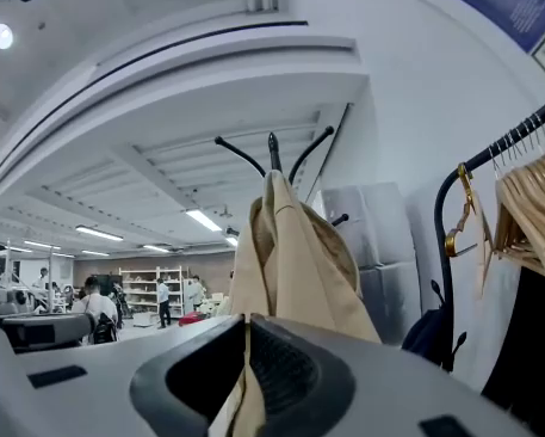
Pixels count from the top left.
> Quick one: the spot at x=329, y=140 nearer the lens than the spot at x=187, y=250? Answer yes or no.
Yes.
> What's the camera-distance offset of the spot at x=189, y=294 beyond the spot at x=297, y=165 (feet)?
About 11.1 feet.
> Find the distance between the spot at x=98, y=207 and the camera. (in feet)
About 7.9 feet.
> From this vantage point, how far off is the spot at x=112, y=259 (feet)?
About 12.9 feet.
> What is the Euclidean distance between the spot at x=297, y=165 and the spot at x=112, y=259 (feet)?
About 19.5 feet.
